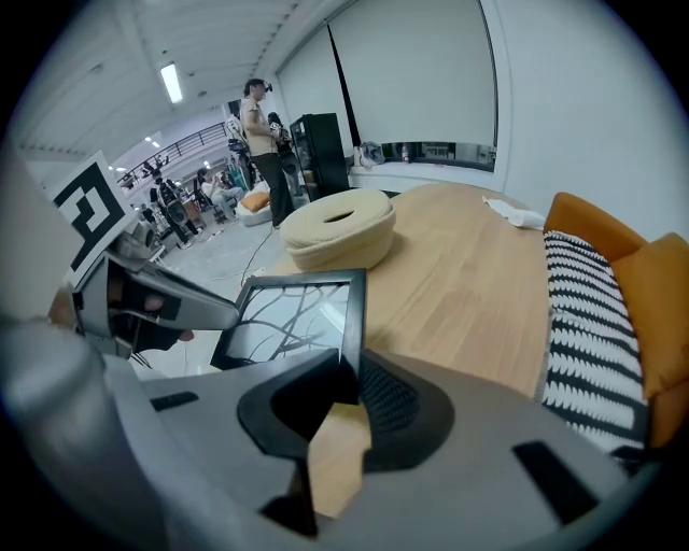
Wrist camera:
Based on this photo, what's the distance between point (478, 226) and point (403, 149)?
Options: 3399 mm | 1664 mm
1664 mm
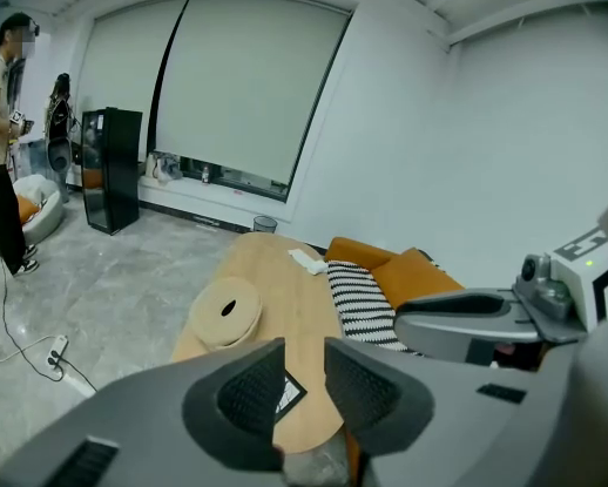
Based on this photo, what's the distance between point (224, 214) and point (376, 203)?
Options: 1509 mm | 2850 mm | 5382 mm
1509 mm
